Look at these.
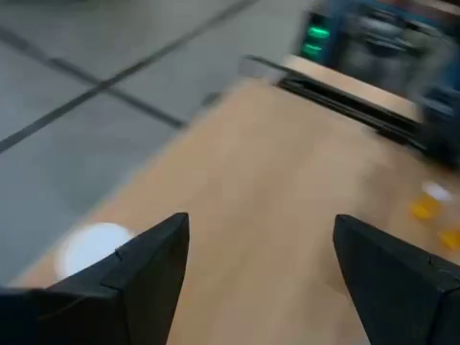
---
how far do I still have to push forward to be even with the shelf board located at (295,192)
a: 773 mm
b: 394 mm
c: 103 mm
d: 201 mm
b

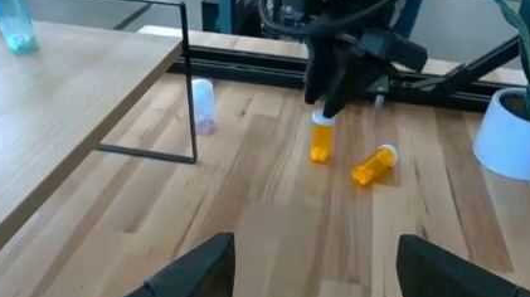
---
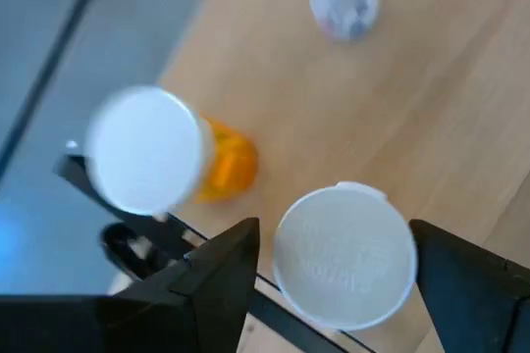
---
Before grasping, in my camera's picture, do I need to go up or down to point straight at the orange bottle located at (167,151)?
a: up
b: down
a

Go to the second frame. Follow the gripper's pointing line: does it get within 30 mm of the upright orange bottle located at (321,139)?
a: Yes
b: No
b

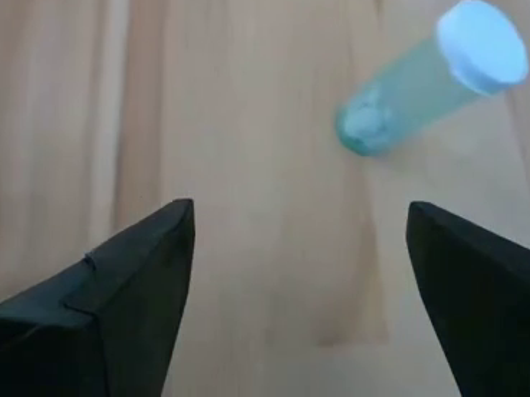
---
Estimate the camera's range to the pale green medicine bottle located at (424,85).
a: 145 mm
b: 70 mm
a

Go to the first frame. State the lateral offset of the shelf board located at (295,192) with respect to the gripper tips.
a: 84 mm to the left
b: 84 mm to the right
b

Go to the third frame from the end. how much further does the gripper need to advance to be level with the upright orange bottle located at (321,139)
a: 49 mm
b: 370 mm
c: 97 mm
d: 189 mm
b

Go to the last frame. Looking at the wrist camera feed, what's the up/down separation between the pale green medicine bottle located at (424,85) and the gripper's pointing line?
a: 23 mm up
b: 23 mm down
a

